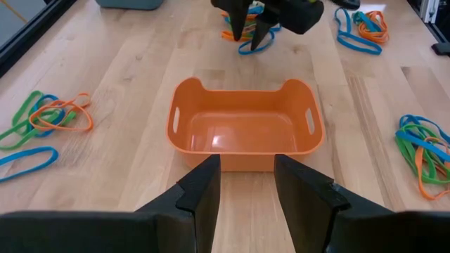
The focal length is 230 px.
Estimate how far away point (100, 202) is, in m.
0.240
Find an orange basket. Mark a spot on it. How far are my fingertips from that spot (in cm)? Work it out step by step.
Where the fingertips would meet: pixel (248, 168), depth ~ 11.0 cm
Orange basket: pixel (242, 130), depth ~ 28.7 cm
Forward = object depth - fingertip depth = 28.7 - 11.0 = 17.7 cm
Right of the fingertips ~ 1.0 cm
Down from the fingertips ~ -1.7 cm
Total distance = sqrt(forward**2 + right**2 + down**2) = sqrt(17.7**2 + 1.0**2 + (-1.7)**2) = 17.8 cm
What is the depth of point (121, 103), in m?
0.320
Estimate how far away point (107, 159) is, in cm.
26.9
